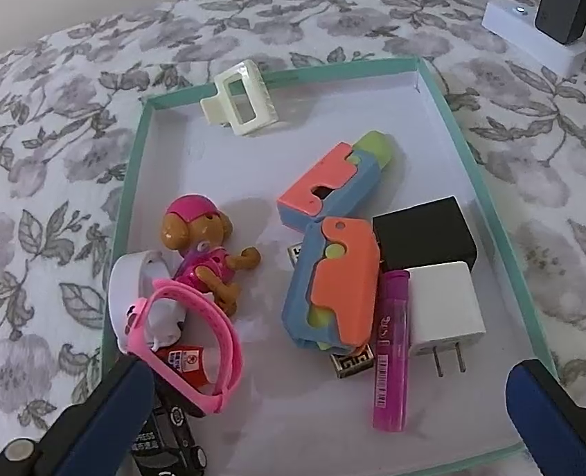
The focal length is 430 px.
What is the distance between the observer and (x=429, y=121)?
0.312 m

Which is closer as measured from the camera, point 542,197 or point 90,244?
point 542,197

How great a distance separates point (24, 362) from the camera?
0.246 m

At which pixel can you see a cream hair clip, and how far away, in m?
[243, 107], 0.318 m

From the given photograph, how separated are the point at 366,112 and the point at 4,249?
0.324 m

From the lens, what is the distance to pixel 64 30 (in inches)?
21.23

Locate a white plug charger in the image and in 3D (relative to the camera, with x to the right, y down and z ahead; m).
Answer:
[447, 315], at (0.077, 0.039, 0.201)

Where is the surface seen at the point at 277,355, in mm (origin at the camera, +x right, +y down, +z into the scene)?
(-9, 64, 229)

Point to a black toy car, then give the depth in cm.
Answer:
(170, 454), 18.0 cm

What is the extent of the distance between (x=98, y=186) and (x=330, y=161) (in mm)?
193

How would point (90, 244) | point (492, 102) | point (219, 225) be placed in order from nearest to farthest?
point (219, 225), point (90, 244), point (492, 102)

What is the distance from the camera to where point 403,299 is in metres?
0.203

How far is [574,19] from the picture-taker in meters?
0.295

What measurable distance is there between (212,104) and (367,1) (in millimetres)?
262

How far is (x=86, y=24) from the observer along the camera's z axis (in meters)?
0.512

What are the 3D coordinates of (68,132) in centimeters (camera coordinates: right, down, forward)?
(-22.4, -10.3, 37.2)

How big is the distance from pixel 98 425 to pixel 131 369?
0.064 ft

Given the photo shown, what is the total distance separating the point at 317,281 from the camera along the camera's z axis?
21.1cm

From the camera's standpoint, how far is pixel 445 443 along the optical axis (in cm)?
19.0

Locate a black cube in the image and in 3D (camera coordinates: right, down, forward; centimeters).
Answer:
(427, 232), at (7.4, -0.3, 22.7)

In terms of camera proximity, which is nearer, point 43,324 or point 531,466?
point 531,466

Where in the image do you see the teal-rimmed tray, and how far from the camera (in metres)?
(434, 162), 0.290 metres

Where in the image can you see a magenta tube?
[392,350]
